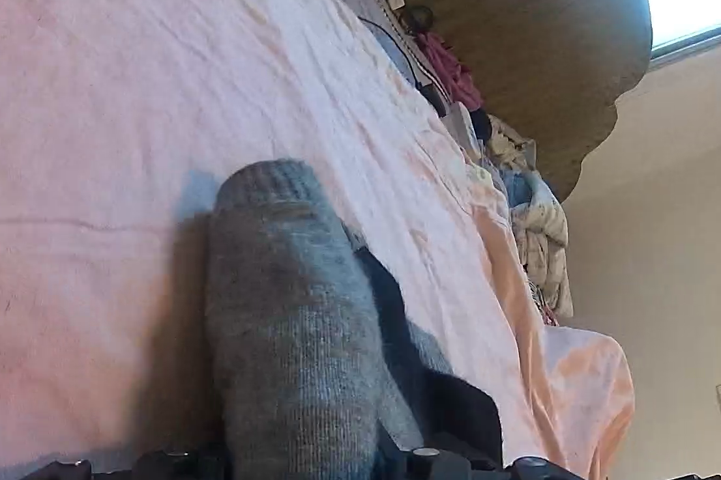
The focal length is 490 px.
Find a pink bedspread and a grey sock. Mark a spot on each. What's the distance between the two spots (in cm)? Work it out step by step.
Pink bedspread: pixel (32, 79), depth ≈ 12.2 cm
Grey sock: pixel (293, 317), depth ≈ 12.4 cm
Offset across the image ≈ 11.0 cm
Depth offset = 12.4 - 12.2 = 0.2 cm
Total distance = sqrt(offset across the image^2 + depth offset^2) = sqrt(11.0^2 + 0.2^2) = 11.0 cm
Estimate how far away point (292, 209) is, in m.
0.151
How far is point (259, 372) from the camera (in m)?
0.118
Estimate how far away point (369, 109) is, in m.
0.392
